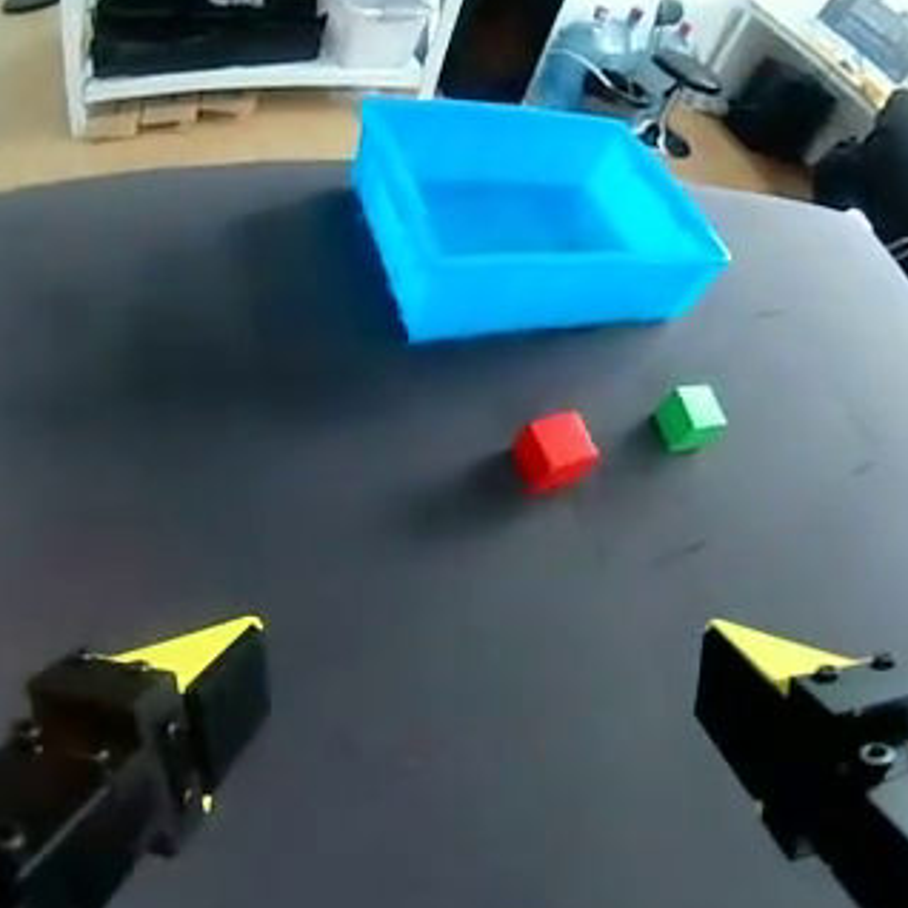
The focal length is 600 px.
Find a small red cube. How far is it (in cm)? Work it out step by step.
Pixel: (552, 452)
Endpoints: (521, 467), (588, 434)
Apparent size = sqrt((588 - 521)**2 + (467 - 434)**2) = 75 px
Actual size ~ 3.9 cm
Distance from the camera = focal length * actual size / apparent size = 600 * 3.9 / 75 = 31.2 cm
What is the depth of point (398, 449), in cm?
31.1
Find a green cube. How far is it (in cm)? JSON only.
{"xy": [692, 418], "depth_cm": 34.8}
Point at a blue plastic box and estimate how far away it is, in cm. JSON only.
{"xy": [521, 218], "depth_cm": 44.4}
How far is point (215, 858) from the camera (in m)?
0.178
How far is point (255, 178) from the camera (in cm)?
39.5
